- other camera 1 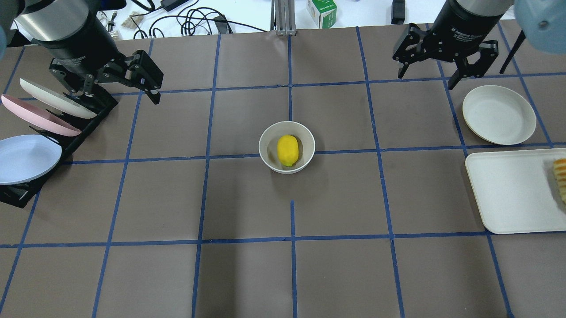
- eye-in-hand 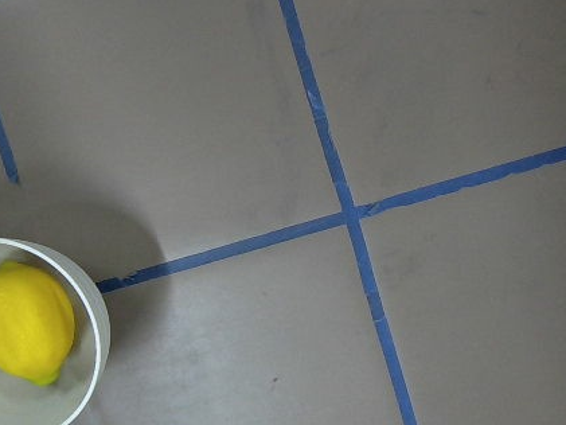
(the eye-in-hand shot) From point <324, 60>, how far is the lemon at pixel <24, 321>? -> 282 millimetres.
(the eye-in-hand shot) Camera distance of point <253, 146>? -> 472 millimetres.
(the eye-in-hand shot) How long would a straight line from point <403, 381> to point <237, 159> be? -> 214 millimetres.
